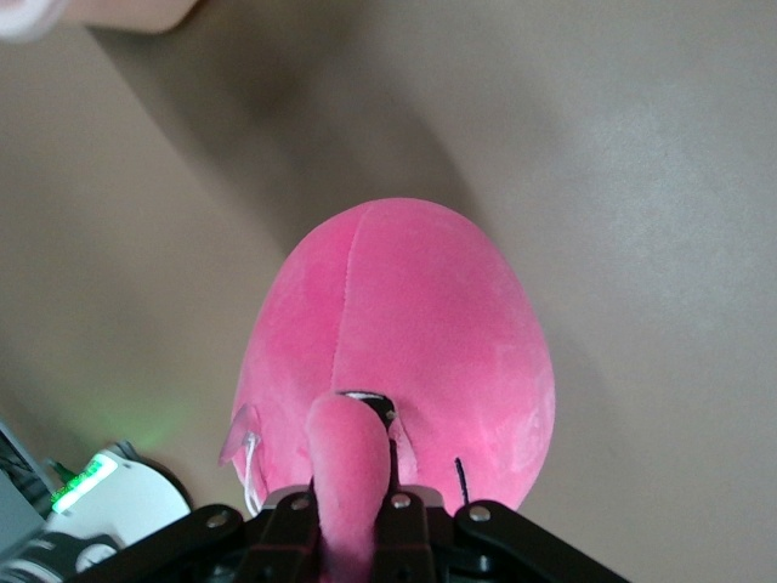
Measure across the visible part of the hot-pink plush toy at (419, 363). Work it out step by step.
Physical span ≈ 15.8 cm
Edge pixels: (222, 459), (531, 310)
Span in pixels = √((531 - 222)² + (459 - 310)²) = 343 px
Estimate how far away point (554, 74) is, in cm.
32.8
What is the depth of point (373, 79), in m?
0.367
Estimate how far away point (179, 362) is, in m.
0.527
